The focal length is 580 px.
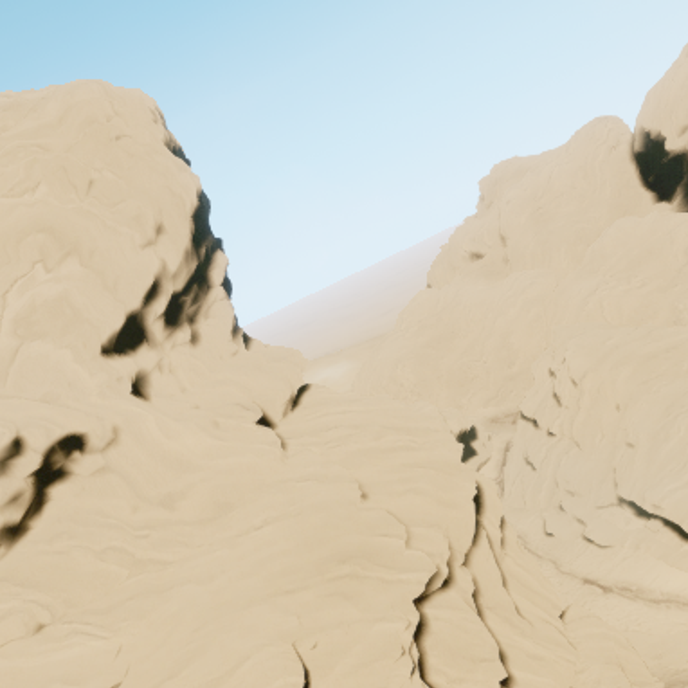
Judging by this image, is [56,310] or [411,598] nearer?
[411,598]

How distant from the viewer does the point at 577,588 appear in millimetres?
40214

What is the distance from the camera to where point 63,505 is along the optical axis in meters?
23.1

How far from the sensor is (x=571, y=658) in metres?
25.9

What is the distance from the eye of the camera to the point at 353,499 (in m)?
24.2

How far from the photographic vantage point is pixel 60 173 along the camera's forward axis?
27.8 metres

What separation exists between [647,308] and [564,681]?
58.8 metres

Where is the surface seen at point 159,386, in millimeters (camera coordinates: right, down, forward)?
(-9001, 2149, 27472)

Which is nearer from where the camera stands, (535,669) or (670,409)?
(535,669)

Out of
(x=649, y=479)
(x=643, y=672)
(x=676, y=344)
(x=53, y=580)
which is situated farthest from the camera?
(x=676, y=344)

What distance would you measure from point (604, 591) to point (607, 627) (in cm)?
1077

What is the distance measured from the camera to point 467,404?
8002cm

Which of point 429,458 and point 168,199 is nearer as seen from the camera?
point 429,458

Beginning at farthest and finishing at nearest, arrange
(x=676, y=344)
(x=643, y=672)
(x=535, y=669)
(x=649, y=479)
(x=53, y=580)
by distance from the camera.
1. (x=676, y=344)
2. (x=649, y=479)
3. (x=643, y=672)
4. (x=535, y=669)
5. (x=53, y=580)

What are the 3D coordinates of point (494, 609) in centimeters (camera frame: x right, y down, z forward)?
(675, 1207, 2535)

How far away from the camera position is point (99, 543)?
22413mm

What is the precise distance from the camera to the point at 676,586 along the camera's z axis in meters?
36.7

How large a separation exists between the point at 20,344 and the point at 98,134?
1165 centimetres

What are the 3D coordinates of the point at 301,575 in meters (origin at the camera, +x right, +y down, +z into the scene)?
(-1.65, 8.92, 21.30)

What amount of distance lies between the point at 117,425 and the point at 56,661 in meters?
9.45

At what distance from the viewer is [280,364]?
31947 millimetres

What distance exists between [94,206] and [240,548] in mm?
17547

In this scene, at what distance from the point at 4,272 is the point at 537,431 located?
148ft
